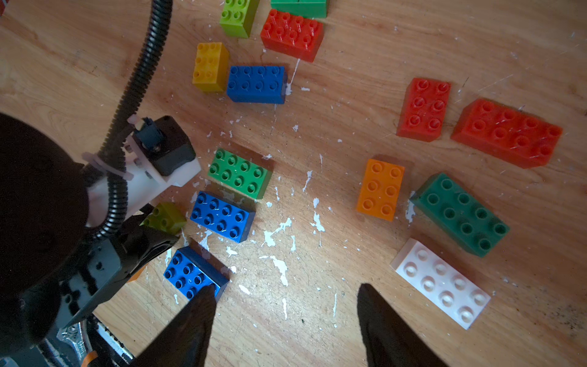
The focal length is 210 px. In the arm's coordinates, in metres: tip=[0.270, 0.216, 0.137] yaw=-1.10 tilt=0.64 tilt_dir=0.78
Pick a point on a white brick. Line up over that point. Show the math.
White brick: at (441, 283)
Where the gripper would land: (315, 250)
Offset right in the image ≈ 0.105 m
Offset up in the image ≈ -0.018 m
Image right, in the arm's axes = (cos(yaw), sin(yaw)) = (cos(-1.10), sin(-1.10)) = (0.454, -0.891)
Image up, in the arm's axes = (-sin(yaw), cos(yaw)) = (0.891, 0.454)
Move = offset right × image right + offset up × image up = 0.105 × (0.454, -0.891) + (-0.018) × (0.891, 0.454) = (0.032, -0.102) m
Target = tip + move = (0.270, 0.216) + (0.032, -0.102) = (0.302, 0.114) m
Length of the move = √(0.032² + (-0.102)²) = 0.107 m
Lined up already (within 0.02 m)? 0.107 ≥ 0.02, so no
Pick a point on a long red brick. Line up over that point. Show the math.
Long red brick: at (506, 131)
Where the gripper would land: (315, 250)
Offset right in the image ≈ 0.161 m
Offset up in the image ≈ 0.099 m
Image right, in the arm's axes = (cos(yaw), sin(yaw)) = (cos(-1.10), sin(-1.10)) = (0.454, -0.891)
Image up, in the arm's axes = (-sin(yaw), cos(yaw)) = (0.891, 0.454)
Move = offset right × image right + offset up × image up = 0.161 × (0.454, -0.891) + 0.099 × (0.891, 0.454) = (0.161, -0.099) m
Target = tip + move = (0.270, 0.216) + (0.161, -0.099) = (0.431, 0.117) m
Length of the move = √(0.161² + (-0.099)²) = 0.189 m
Lined up already (within 0.02 m)? 0.189 ≥ 0.02, so no
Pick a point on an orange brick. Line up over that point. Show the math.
Orange brick: at (381, 188)
Where the gripper would land: (315, 250)
Offset right in the image ≈ 0.063 m
Offset up in the image ≈ 0.056 m
Image right, in the arm's axes = (cos(yaw), sin(yaw)) = (cos(-1.10), sin(-1.10)) = (0.454, -0.891)
Image up, in the arm's axes = (-sin(yaw), cos(yaw)) = (0.891, 0.454)
Move = offset right × image right + offset up × image up = 0.063 × (0.454, -0.891) + 0.056 × (0.891, 0.454) = (0.078, -0.031) m
Target = tip + move = (0.270, 0.216) + (0.078, -0.031) = (0.348, 0.185) m
Length of the move = √(0.078² + (-0.031)²) = 0.084 m
Lined up already (within 0.02 m)? 0.084 ≥ 0.02, so no
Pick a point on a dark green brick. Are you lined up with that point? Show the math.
Dark green brick: at (460, 215)
Where the gripper would land: (315, 250)
Offset right in the image ≈ 0.123 m
Offset up in the image ≈ 0.035 m
Image right, in the arm's axes = (cos(yaw), sin(yaw)) = (cos(-1.10), sin(-1.10)) = (0.454, -0.891)
Image up, in the arm's axes = (-sin(yaw), cos(yaw)) = (0.891, 0.454)
Move = offset right × image right + offset up × image up = 0.123 × (0.454, -0.891) + 0.035 × (0.891, 0.454) = (0.087, -0.094) m
Target = tip + move = (0.270, 0.216) + (0.087, -0.094) = (0.357, 0.122) m
Length of the move = √(0.087² + (-0.094)²) = 0.128 m
Lined up (within 0.02 m)? 0.128 ≥ 0.02, so no
